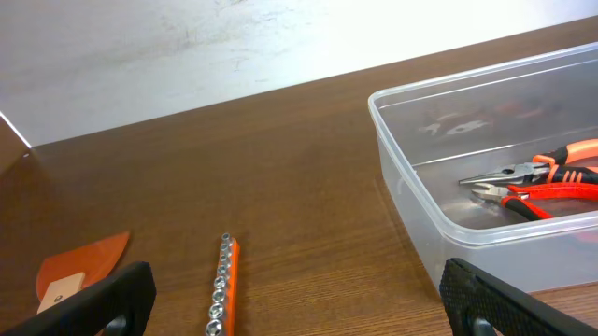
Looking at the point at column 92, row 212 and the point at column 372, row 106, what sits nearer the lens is the point at column 372, row 106.
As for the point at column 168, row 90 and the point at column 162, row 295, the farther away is the point at column 168, row 90.
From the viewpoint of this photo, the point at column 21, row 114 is 58.9 cm away.
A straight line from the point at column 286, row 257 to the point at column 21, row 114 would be 63.9 cm long.
